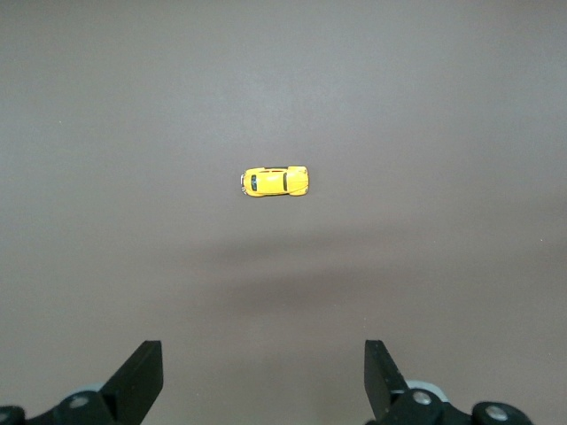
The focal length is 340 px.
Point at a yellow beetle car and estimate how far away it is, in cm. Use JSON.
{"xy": [264, 181], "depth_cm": 55.0}
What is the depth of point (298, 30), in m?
0.54
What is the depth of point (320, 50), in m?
0.54
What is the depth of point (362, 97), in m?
0.56
